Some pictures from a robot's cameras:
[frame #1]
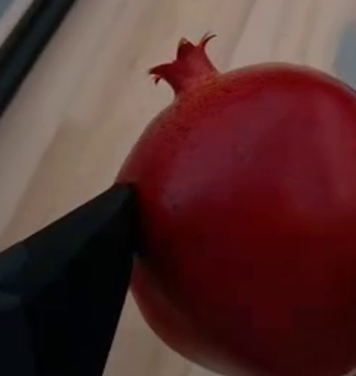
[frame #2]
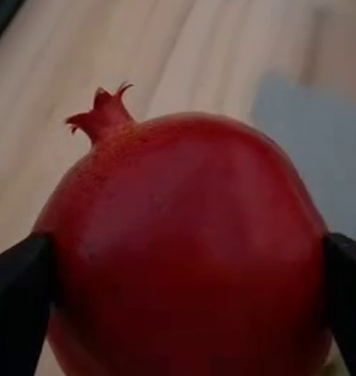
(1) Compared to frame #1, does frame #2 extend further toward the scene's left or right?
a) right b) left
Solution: a
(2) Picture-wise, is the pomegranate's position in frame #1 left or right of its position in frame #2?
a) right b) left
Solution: a
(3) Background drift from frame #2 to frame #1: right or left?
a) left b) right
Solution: b
